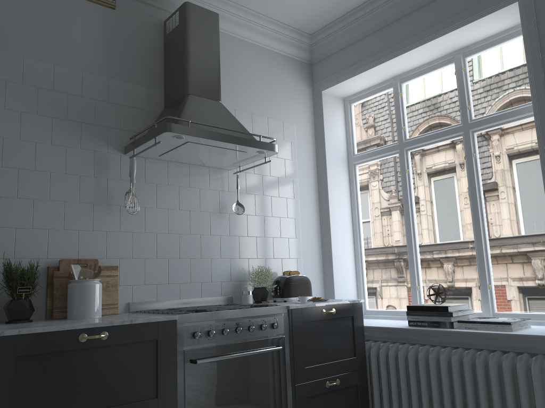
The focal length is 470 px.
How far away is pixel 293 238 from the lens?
389 cm

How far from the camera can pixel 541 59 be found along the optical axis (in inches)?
112

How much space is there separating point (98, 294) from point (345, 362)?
1670 millimetres

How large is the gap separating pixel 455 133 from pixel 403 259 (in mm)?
1087

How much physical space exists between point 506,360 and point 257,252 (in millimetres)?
1807

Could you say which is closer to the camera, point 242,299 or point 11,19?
point 11,19

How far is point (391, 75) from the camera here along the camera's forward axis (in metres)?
4.00

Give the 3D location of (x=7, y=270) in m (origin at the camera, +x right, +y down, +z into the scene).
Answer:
(-1.35, 0.34, 2.39)

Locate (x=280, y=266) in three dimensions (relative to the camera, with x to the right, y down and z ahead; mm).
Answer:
(66, 502, 3757)

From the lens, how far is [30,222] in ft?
8.62

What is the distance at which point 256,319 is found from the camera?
2778 millimetres

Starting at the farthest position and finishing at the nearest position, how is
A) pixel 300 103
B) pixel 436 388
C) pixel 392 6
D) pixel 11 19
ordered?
pixel 300 103 → pixel 392 6 → pixel 436 388 → pixel 11 19

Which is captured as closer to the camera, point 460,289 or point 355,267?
point 460,289

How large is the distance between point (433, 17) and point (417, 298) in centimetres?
212

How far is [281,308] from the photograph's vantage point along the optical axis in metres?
2.91

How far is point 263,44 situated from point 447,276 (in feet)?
7.88

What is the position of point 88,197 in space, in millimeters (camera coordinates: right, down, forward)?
(-1114, -40, 2858)

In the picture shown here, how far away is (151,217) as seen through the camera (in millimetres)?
3103

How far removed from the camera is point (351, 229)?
4.25 meters

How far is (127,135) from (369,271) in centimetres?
233

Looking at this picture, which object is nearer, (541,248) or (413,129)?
(541,248)

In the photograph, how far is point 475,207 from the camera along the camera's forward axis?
341cm

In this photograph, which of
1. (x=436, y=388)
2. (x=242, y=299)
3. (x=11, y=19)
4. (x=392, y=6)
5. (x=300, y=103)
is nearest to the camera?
(x=11, y=19)
